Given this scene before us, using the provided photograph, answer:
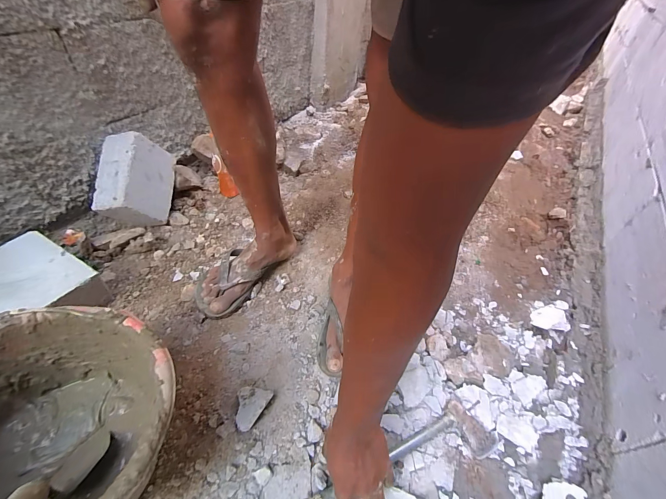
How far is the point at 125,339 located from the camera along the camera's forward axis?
41.5 centimetres

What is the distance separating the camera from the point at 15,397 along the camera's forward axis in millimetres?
412

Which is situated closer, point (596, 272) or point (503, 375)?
point (503, 375)

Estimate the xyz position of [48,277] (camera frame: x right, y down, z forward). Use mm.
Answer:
(-521, 51, 576)

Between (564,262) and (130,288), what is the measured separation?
1113 mm

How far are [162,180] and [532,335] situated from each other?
3.177 feet

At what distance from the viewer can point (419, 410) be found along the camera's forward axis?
1.863 ft

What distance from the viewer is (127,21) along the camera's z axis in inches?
27.90

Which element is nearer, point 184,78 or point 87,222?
point 87,222

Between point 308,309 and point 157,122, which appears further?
point 157,122

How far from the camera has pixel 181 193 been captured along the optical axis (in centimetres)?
87.8

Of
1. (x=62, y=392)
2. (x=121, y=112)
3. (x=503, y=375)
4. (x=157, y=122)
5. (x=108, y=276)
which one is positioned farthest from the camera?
(x=157, y=122)

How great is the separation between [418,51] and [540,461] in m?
0.66

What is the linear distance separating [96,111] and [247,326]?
62.1 cm

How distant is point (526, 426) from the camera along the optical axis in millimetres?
568

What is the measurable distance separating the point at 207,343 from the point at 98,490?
0.25 m

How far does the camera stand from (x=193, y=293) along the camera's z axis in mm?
657

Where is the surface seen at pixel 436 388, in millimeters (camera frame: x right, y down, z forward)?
(199, 265, 601)

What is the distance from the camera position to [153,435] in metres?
0.33

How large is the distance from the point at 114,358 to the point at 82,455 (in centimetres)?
11.8

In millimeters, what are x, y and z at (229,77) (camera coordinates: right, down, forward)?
(-140, -232, 425)

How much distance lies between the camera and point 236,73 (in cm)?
42.5

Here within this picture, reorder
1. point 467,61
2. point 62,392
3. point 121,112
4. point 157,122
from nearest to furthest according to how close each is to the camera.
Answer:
point 467,61
point 62,392
point 121,112
point 157,122
